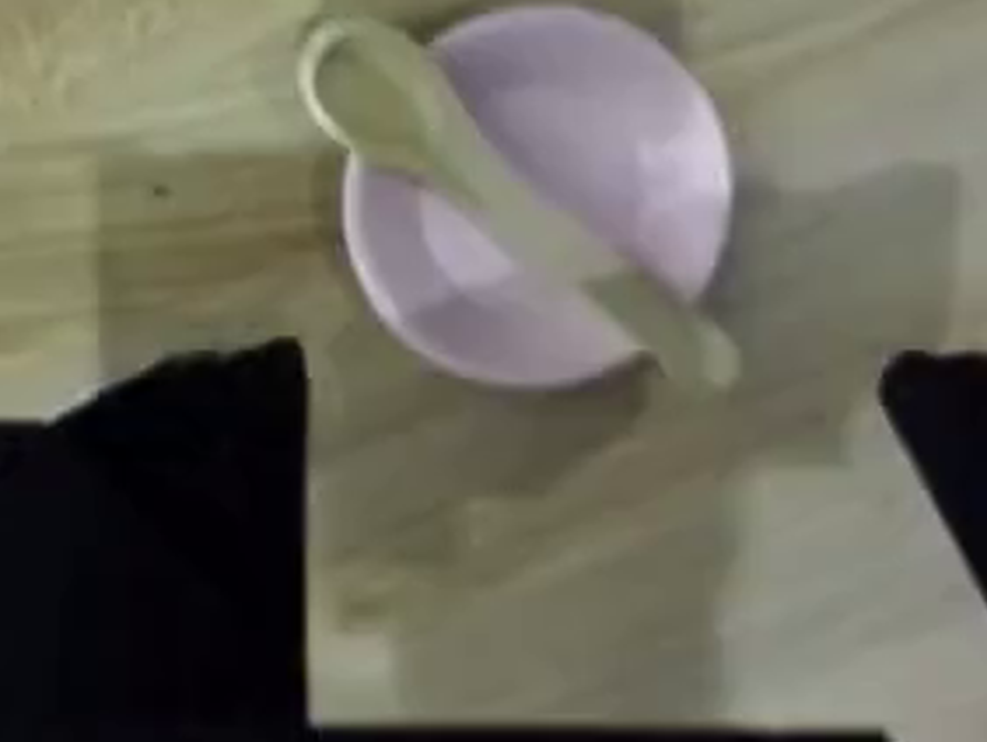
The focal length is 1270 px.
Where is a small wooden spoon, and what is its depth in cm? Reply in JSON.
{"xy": [379, 92], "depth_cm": 25.2}
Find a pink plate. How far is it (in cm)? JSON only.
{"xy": [596, 117], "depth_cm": 26.1}
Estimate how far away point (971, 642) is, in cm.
29.6
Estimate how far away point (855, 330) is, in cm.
27.9
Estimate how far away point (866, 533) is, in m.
0.289
